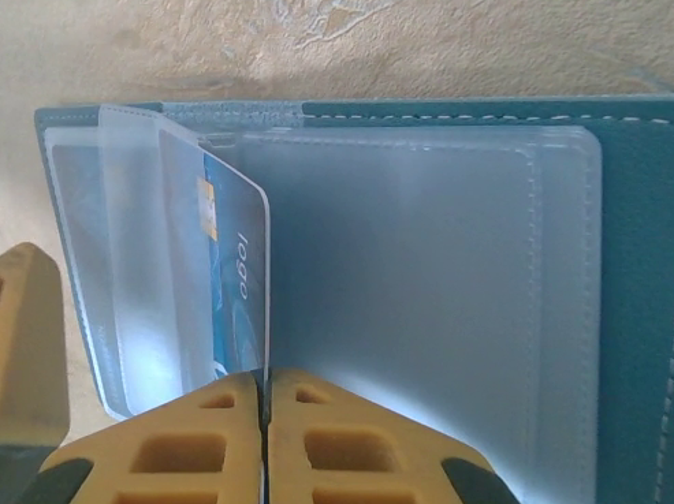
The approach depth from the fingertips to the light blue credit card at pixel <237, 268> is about 2.1cm.
